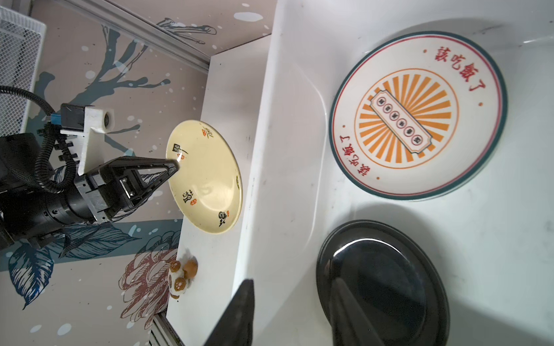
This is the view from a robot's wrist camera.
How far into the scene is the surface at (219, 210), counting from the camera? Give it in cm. 32.9 centimeters
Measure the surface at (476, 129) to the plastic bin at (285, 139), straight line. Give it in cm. 19.1 centimeters
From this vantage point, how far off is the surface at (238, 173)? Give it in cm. 27.1 centimeters
